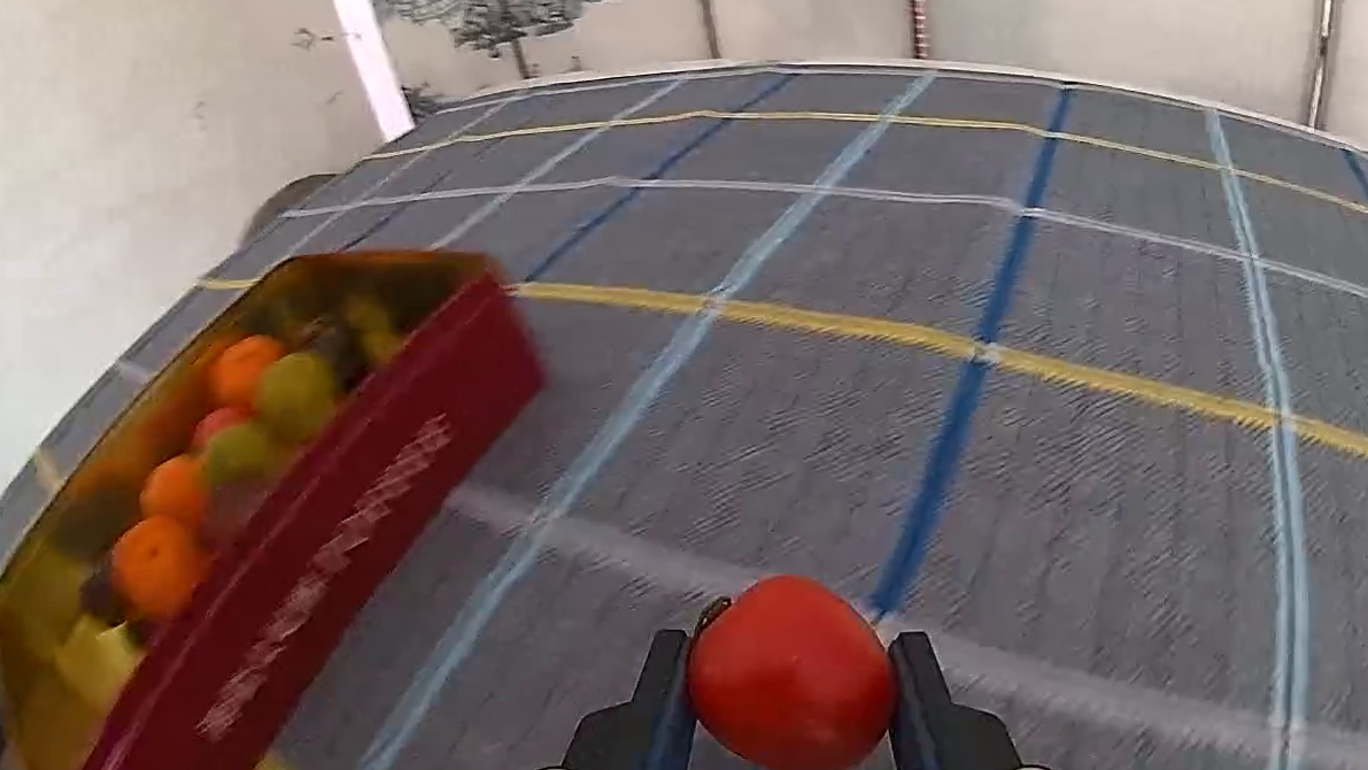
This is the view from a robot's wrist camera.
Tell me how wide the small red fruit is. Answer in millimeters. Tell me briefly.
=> Looks like 34 millimetres.
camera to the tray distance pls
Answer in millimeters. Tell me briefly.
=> Depth: 170 millimetres.
